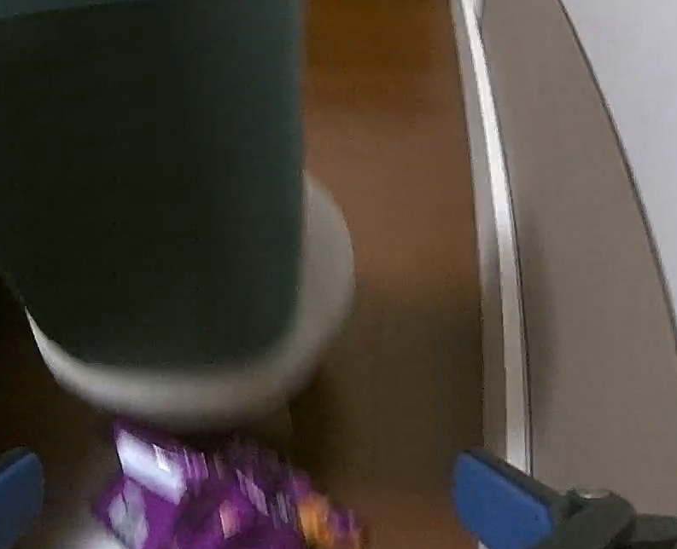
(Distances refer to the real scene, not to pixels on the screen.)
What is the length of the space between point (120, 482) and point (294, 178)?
0.304 m

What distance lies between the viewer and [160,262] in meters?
0.352

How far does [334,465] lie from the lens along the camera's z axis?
570 millimetres

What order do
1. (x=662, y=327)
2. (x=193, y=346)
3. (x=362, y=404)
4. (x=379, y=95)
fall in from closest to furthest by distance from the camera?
(x=662, y=327) → (x=193, y=346) → (x=362, y=404) → (x=379, y=95)

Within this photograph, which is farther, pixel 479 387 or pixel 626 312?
pixel 479 387

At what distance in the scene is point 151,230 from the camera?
1.086ft

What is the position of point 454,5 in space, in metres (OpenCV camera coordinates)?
(0.214, -0.472, 1.048)

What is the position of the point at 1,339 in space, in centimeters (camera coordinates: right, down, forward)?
(-36.1, 6.8, 61.8)

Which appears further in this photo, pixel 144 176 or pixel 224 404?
pixel 224 404

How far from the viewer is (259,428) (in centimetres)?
54.5

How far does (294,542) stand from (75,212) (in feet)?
1.017

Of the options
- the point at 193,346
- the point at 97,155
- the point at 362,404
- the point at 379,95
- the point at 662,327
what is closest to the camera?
the point at 662,327

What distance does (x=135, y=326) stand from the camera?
40.0 cm

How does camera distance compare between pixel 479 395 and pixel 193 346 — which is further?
pixel 479 395

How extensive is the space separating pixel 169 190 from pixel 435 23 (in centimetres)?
87.4

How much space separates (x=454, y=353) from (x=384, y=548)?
0.214m

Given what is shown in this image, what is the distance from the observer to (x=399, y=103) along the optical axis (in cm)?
89.3

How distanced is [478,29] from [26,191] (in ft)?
2.459

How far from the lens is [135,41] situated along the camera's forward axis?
237 millimetres

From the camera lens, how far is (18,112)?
0.841 feet

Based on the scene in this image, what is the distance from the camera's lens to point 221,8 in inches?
9.52

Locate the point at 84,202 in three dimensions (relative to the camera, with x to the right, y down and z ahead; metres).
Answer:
(-0.129, -0.038, 0.308)

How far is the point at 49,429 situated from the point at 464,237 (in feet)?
1.639
